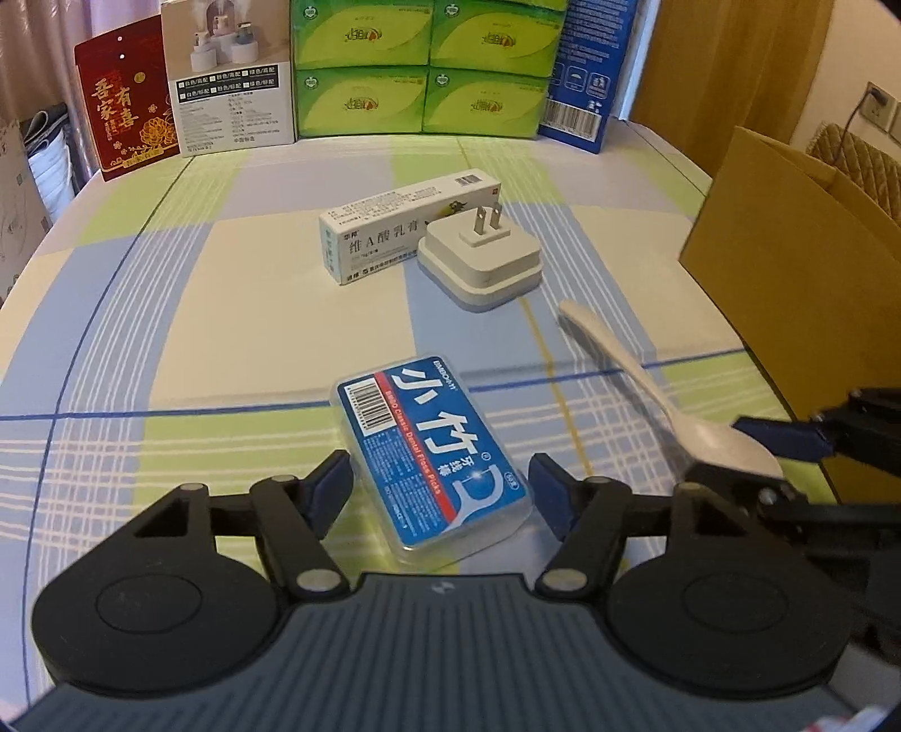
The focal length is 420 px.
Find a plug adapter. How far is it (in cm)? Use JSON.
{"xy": [483, 263], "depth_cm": 22.6}
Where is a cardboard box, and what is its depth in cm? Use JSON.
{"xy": [795, 255], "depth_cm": 18.9}
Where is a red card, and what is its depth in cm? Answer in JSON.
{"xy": [145, 120], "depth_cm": 29.9}
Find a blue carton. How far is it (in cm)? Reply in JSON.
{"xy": [598, 26], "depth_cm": 31.5}
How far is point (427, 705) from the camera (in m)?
0.037
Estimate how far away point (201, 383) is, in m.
0.191
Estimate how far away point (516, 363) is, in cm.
22.0
